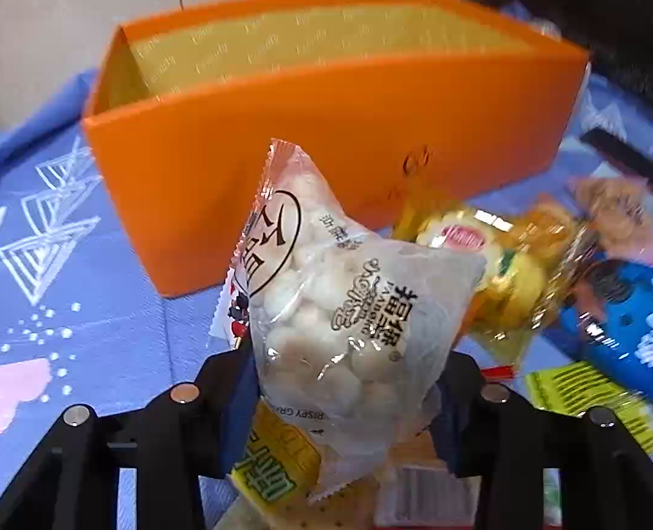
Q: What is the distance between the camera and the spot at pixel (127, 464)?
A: 0.069 m from the camera.
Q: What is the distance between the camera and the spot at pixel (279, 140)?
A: 0.157 m from the camera.
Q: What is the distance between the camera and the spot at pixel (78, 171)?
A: 0.292 m from the camera.
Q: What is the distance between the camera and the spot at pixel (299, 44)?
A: 0.325 m from the camera.
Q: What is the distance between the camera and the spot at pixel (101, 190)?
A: 0.272 m from the camera.
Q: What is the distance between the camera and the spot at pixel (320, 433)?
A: 0.107 m from the camera.
